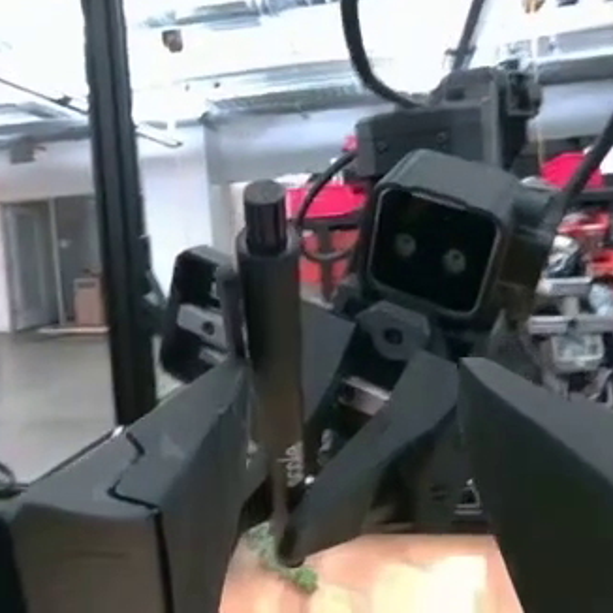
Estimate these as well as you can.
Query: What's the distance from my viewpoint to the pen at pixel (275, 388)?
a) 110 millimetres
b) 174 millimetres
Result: a)
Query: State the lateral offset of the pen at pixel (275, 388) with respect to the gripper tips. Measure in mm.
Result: Left: 14 millimetres.
